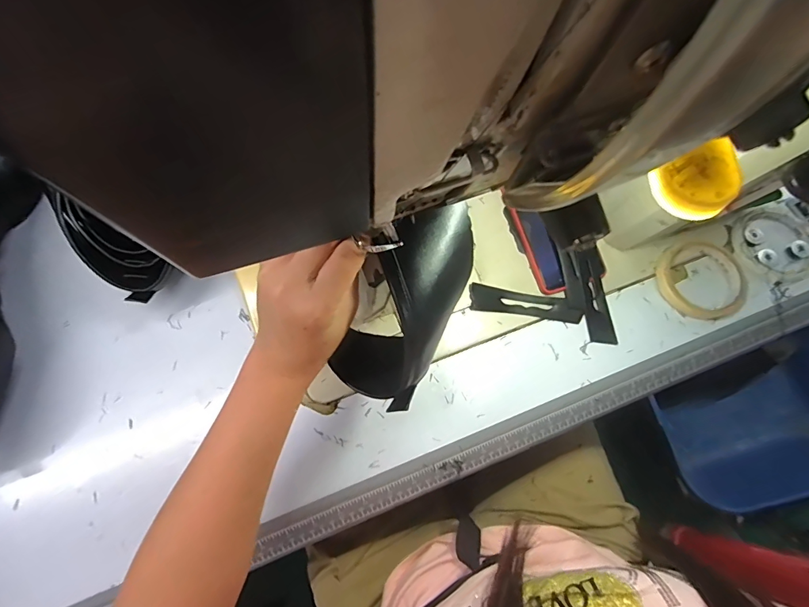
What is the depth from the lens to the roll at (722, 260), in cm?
46.4
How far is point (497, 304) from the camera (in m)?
0.455
